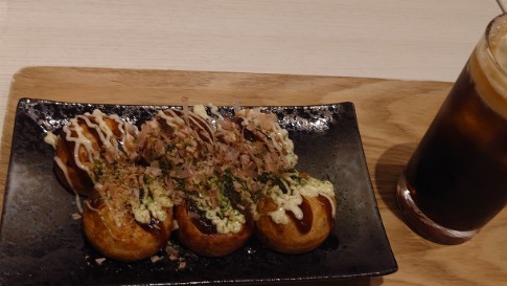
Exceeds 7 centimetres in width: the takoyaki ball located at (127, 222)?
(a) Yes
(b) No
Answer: b
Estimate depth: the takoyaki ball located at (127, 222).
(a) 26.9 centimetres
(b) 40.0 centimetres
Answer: b
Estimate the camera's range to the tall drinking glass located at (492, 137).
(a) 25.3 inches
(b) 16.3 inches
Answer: b
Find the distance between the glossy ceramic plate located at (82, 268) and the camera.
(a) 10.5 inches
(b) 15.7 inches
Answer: b
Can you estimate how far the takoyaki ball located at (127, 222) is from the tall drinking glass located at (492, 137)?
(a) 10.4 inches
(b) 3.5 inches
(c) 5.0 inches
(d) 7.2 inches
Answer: d
